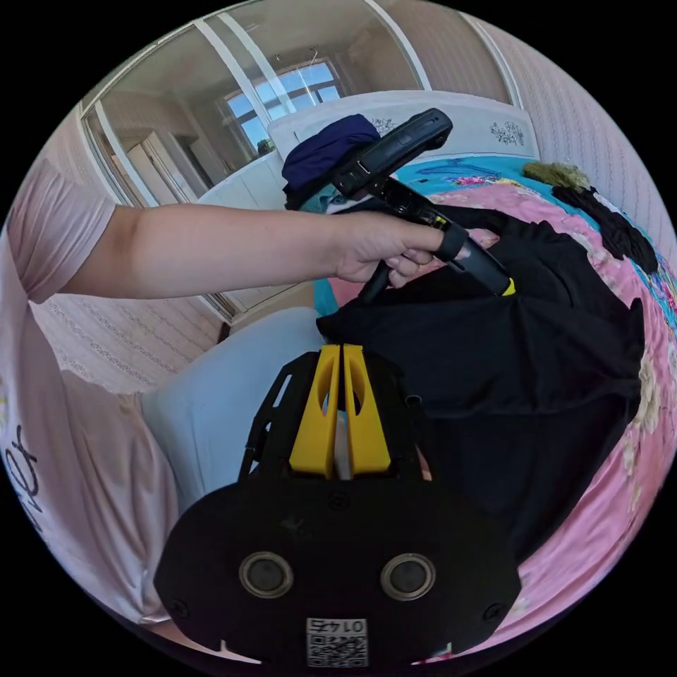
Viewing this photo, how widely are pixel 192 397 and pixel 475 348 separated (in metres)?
0.363

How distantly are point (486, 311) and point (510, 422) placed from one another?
0.411 feet

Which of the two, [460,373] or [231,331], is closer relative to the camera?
[460,373]

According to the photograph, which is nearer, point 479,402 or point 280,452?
point 280,452

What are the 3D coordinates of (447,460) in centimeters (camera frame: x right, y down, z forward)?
(9.9, 10.5, 14.6)

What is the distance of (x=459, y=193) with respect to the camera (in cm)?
43.9

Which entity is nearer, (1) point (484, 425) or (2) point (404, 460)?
(2) point (404, 460)

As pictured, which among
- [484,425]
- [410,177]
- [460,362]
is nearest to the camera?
[484,425]

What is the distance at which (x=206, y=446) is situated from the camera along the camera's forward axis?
211mm

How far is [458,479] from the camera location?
0.132 meters

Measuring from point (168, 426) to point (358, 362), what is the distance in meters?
0.283

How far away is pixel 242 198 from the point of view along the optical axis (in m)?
0.877

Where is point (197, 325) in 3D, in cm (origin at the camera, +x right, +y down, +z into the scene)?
(-106.5, -14.1, 127.1)

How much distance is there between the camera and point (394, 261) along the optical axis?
6.76 inches

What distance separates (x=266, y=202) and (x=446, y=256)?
1.190m

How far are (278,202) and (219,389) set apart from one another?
44.66 inches

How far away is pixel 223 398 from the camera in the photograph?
240mm

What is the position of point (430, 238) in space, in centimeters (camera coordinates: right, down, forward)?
(7.6, -8.8, 14.0)

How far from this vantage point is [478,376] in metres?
0.169

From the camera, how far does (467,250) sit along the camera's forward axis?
14.2cm

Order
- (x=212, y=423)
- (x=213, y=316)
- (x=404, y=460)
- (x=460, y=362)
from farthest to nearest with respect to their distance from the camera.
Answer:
(x=213, y=316) > (x=212, y=423) > (x=460, y=362) > (x=404, y=460)

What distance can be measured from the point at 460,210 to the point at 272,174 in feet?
3.305

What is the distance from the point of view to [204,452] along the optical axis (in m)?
0.208
